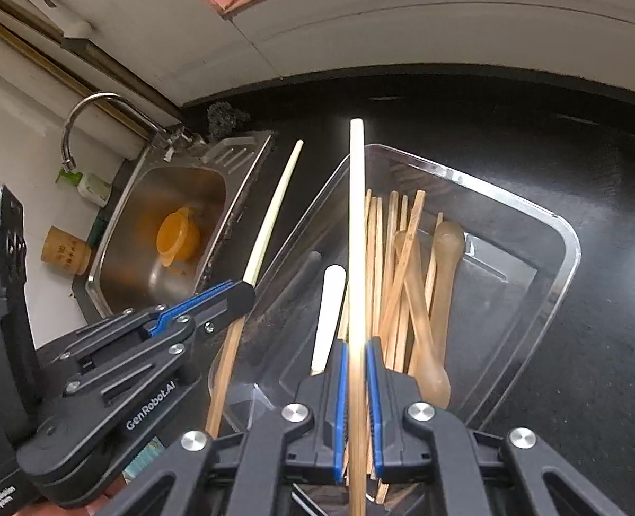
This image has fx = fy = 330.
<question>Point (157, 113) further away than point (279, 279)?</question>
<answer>yes</answer>
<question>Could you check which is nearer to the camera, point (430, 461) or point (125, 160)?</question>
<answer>point (430, 461)</answer>
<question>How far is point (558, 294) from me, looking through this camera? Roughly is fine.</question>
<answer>15 cm</answer>
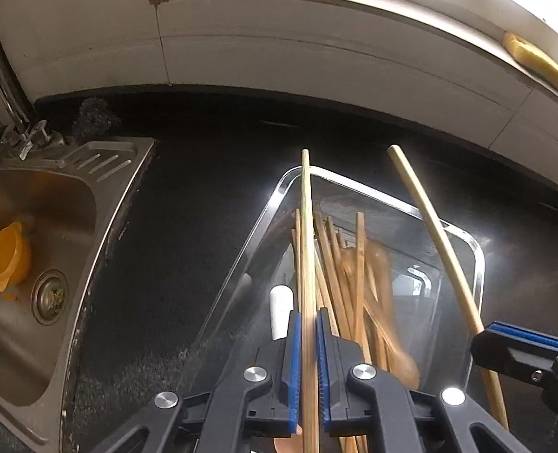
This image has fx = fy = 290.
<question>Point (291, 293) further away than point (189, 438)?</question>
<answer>yes</answer>
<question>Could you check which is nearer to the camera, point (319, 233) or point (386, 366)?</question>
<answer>point (386, 366)</answer>
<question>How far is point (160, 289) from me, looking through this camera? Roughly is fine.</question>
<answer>24 cm</answer>
